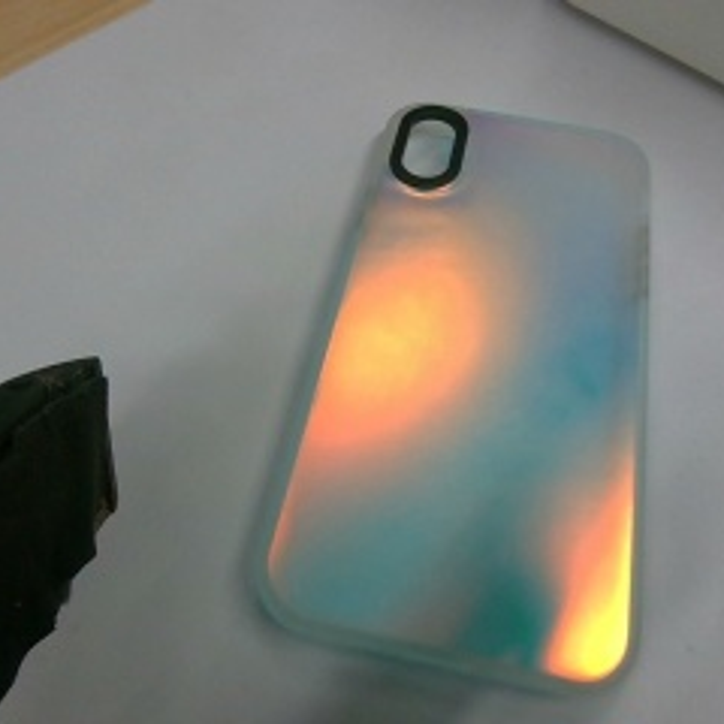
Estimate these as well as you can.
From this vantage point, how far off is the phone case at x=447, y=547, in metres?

0.137 m

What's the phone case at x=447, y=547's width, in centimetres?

7.9 cm

